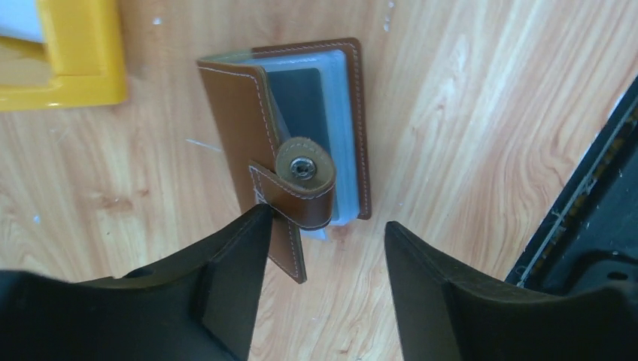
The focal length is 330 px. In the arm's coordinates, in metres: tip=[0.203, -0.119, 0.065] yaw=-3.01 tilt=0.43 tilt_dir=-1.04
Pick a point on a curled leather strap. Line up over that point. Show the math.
Curled leather strap: pixel (299, 197)
Going straight down, the gripper lands at: (335, 189)
Offset right in the image ≈ -0.005 m
Offset up in the image ≈ 0.025 m, after correcting for the viewing angle (in raw pixels, the point is below the landing spot)
Image right, in the arm's axes = (cos(yaw), sin(yaw)) = (cos(-3.01), sin(-3.01)) = (-0.991, -0.131)
Image up, in the arm's axes = (-sin(yaw), cos(yaw)) = (0.131, -0.991)
Move = offset right × image right + offset up × image up = -0.005 × (-0.991, -0.131) + 0.025 × (0.131, -0.991) = (0.008, -0.024) m
New position = tip + move = (0.203, -0.119) + (0.008, -0.024) = (0.211, -0.143) m
Distance to move = √(0.008² + (-0.024)²) = 0.025 m
Lined up before the move (within 0.02 m)? 0.025 ≥ 0.02, so no
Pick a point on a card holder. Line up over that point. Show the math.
Card holder: pixel (284, 90)
Going straight down, the gripper lands at: (335, 189)
Offset right in the image ≈ -0.025 m
Offset up in the image ≈ 0.054 m
Image right, in the arm's axes = (cos(yaw), sin(yaw)) = (cos(-3.01), sin(-3.01)) = (-0.991, -0.131)
Image up, in the arm's axes = (-sin(yaw), cos(yaw)) = (0.131, -0.991)
Move = offset right × image right + offset up × image up = -0.025 × (-0.991, -0.131) + 0.054 × (0.131, -0.991) = (0.032, -0.050) m
New position = tip + move = (0.203, -0.119) + (0.032, -0.050) = (0.235, -0.169) m
Distance to move = √(0.032² + (-0.050)²) = 0.059 m
Lined up before the move (within 0.02 m)? 0.059 ≥ 0.02, so no
